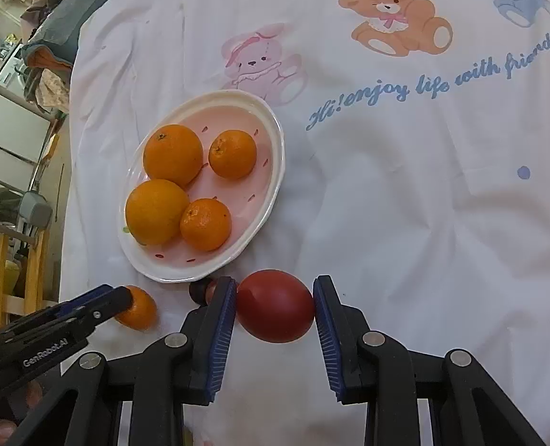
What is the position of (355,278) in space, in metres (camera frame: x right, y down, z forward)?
(0.053, 0.037, 0.187)

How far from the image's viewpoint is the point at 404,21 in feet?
0.73

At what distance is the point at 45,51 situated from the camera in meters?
0.34

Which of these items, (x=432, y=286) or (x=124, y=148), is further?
(x=124, y=148)

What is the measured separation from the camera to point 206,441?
0.18 meters

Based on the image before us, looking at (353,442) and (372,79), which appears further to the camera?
(372,79)

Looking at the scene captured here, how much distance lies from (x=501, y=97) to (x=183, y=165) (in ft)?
0.94

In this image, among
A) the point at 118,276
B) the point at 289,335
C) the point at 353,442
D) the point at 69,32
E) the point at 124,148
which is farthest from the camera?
the point at 69,32

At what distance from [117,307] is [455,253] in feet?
0.79

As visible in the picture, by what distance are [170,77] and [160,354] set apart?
14.89 inches

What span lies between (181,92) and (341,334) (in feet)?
1.13

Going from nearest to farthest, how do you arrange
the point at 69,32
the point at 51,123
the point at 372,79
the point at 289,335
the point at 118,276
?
the point at 289,335, the point at 372,79, the point at 118,276, the point at 69,32, the point at 51,123

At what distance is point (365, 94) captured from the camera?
21.0cm

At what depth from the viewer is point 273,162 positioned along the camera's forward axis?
23.7 centimetres

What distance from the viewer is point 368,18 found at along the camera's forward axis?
0.784ft

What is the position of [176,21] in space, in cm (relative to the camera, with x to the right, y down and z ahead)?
(-17.2, -34.7, 39.9)

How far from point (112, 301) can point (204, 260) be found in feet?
0.28

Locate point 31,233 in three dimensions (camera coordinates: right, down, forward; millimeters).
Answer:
(-1660, 96, 1499)

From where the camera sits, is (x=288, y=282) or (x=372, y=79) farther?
(x=372, y=79)

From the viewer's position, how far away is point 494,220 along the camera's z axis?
0.16 metres

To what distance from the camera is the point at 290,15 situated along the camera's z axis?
0.29m

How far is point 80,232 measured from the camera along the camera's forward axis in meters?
0.31

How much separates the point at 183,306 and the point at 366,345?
20.5cm
